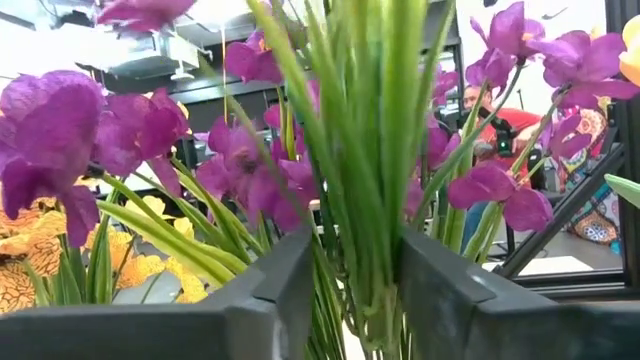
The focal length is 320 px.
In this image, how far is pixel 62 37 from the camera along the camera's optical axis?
3.17 metres

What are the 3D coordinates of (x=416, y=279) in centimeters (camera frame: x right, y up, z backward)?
(2.4, -2.5, -8.3)

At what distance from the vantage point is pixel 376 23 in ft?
0.29

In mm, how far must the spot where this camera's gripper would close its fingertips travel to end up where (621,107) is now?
567

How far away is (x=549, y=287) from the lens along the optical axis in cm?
53.6

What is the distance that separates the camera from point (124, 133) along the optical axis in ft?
0.33

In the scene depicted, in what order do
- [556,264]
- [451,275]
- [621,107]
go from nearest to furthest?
[451,275] → [621,107] → [556,264]

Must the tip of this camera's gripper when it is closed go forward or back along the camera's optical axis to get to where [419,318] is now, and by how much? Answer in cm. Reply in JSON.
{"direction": "back", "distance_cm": 2.8}

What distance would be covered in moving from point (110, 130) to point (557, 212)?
0.59 meters

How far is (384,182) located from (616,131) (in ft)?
1.85

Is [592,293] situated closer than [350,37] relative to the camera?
No

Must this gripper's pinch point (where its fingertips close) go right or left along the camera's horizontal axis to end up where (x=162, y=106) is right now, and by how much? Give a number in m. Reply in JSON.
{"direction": "left", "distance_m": 0.063}

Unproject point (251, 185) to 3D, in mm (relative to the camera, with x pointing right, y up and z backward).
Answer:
(-28, -1, -127)

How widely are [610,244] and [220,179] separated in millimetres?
3580

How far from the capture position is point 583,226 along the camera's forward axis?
2.93m

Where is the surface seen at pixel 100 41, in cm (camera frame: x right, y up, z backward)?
(-239.9, 152.5, -344.8)

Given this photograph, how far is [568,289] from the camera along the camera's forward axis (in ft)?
1.70

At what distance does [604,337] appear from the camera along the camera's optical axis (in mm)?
35

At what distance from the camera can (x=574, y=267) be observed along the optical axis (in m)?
0.61

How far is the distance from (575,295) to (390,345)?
0.57 m

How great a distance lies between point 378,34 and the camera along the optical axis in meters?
0.09

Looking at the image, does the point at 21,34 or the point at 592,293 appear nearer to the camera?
the point at 592,293

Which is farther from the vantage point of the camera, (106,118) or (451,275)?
(106,118)

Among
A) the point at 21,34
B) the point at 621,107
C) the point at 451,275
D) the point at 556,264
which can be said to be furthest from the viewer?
the point at 21,34

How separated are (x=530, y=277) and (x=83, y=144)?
66.6 cm

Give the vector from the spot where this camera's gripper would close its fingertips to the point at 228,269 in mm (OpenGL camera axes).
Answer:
(-46, -14, -14)

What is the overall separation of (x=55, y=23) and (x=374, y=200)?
4167 millimetres
